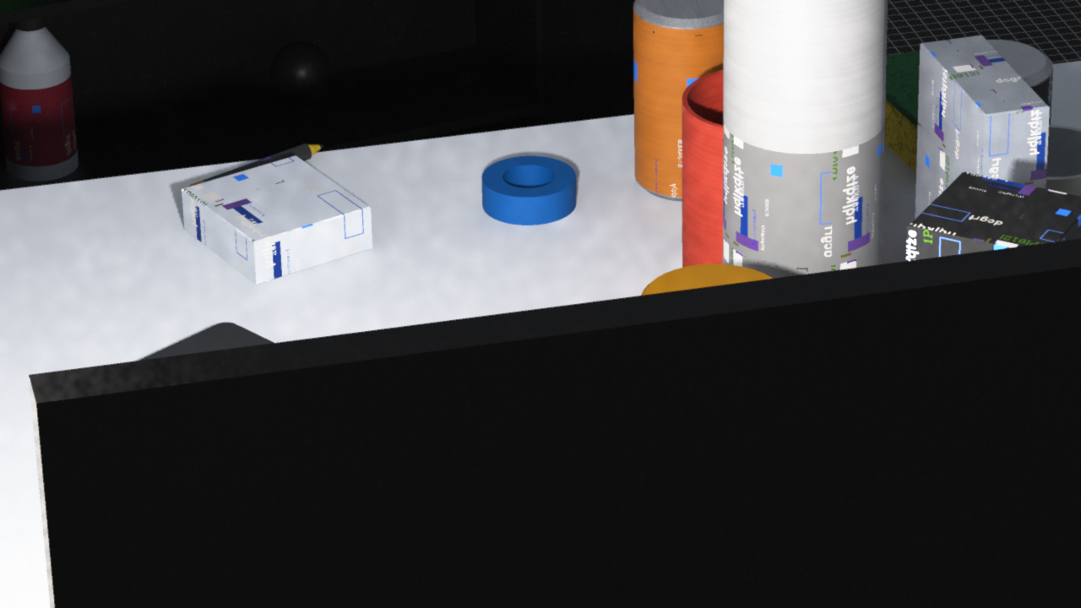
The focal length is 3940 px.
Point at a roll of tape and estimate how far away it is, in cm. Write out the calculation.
Pixel: (529, 190)
Edge pixels: (482, 190), (575, 190)
Span in pixels = 575 - 482 = 93 px
Real span: about 5.6 cm
Depth = focal length * real span / span in pixels = 3940 * 5.6 / 93 = 237.2 cm
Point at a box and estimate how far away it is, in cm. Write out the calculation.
Pixel: (277, 219)
Edge pixels: (201, 241), (354, 196)
Span in pixels = sqrt((354 - 201)^2 + (241 - 196)^2) = 159 px
Real span: about 9.6 cm
Depth = focal length * real span / span in pixels = 3940 * 9.6 / 159 = 237.9 cm
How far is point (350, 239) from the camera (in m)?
2.35
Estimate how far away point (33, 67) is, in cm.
358.3
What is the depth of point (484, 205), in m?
2.41
